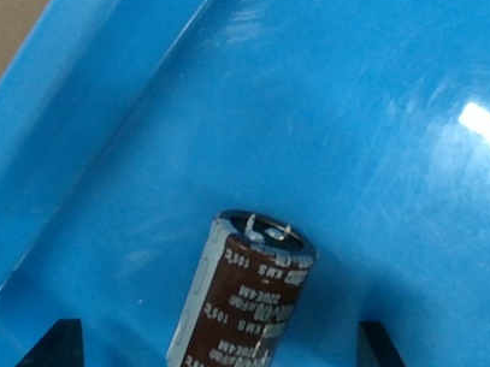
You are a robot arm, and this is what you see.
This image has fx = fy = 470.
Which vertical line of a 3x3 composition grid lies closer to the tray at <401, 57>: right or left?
right
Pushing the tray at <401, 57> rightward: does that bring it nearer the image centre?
no
